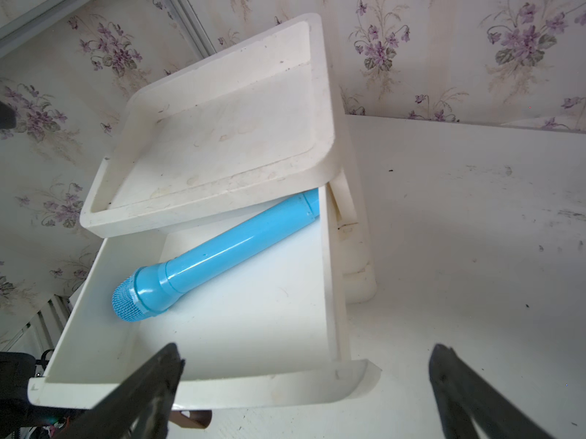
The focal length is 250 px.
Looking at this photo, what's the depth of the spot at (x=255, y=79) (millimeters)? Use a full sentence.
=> Measured from the camera, the spot at (x=255, y=79) is 312 mm away.
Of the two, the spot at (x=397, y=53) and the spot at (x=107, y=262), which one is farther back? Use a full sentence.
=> Of the spot at (x=397, y=53) and the spot at (x=107, y=262), the more distant from the viewpoint is the spot at (x=397, y=53).
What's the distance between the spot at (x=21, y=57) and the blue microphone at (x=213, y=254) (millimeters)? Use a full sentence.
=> Measured in 3D, the distance from the spot at (x=21, y=57) to the blue microphone at (x=213, y=254) is 637 mm.
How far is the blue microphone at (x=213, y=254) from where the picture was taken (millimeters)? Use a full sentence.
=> The distance between the lens and the blue microphone at (x=213, y=254) is 247 mm.
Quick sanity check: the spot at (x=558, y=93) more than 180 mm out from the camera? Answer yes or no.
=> Yes.
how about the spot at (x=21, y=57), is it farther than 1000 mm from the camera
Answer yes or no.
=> No.
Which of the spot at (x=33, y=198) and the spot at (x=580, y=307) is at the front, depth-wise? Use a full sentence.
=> Looking at the spot at (x=33, y=198) and the spot at (x=580, y=307), what sits nearer the lens is the spot at (x=580, y=307).
